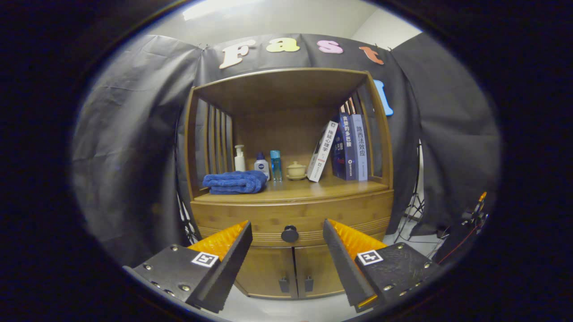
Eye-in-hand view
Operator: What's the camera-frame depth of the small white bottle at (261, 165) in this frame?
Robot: 23.8 in
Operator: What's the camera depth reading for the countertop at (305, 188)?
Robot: 16.8 in
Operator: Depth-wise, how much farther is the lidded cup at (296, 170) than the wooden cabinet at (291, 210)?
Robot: 10.1 in
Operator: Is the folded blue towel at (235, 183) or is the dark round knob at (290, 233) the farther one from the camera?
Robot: The folded blue towel
